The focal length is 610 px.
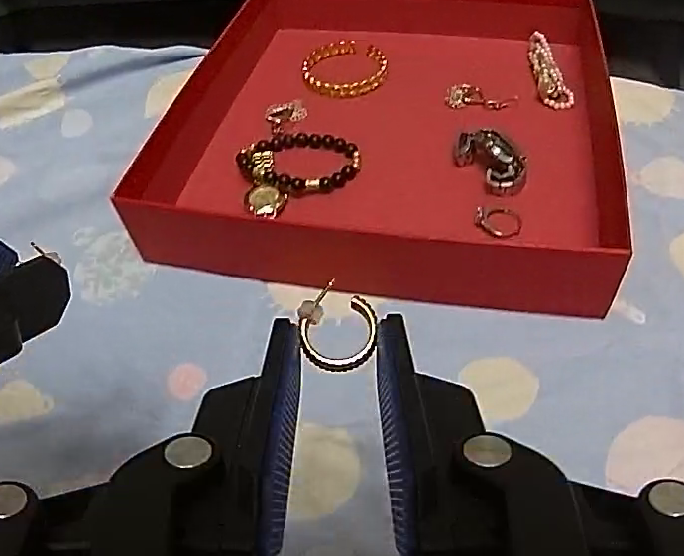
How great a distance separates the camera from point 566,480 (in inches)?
3.04

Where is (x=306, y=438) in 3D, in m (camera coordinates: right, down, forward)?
(-0.014, 0.066, 0.242)

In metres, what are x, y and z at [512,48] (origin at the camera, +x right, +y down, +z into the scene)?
(0.121, -0.159, 0.396)

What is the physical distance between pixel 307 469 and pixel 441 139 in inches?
8.15

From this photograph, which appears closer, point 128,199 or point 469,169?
point 128,199

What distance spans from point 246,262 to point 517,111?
19.2cm

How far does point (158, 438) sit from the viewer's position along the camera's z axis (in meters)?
0.251

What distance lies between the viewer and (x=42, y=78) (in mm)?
436

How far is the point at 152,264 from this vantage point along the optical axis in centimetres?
31.3

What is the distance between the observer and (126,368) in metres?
0.276

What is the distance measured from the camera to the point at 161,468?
0.262 feet

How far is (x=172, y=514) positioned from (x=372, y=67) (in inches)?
14.66

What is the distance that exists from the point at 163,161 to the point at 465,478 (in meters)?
0.276

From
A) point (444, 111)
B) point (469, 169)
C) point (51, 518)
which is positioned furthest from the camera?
point (444, 111)

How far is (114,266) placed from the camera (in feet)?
1.036

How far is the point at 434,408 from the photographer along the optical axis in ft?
0.322

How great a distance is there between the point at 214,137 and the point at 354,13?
0.145 m

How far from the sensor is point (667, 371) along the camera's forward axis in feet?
0.789

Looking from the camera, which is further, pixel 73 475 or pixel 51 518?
pixel 73 475

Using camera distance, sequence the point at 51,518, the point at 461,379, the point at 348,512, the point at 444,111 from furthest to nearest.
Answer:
1. the point at 444,111
2. the point at 461,379
3. the point at 348,512
4. the point at 51,518

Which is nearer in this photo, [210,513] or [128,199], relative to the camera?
[210,513]

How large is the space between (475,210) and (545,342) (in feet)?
0.281

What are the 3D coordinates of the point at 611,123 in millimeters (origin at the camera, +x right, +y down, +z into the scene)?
(135, -73, 277)
